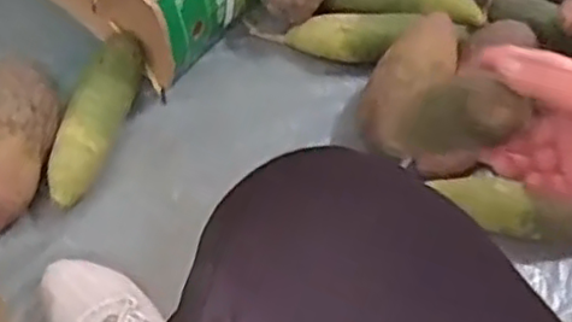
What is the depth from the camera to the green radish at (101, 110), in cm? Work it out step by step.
Opposite edges: (131, 35), (53, 204)
Physical size across the line of sight ≈ 19.4 cm
Size in pixels = √((131 − 53)² + (204 − 35)²) = 186 px
Focal length ≈ 780 px
Distance from the camera = focal length × physical size ÷ size in pixels = 780 × 19.4 ÷ 186 = 81.4 cm
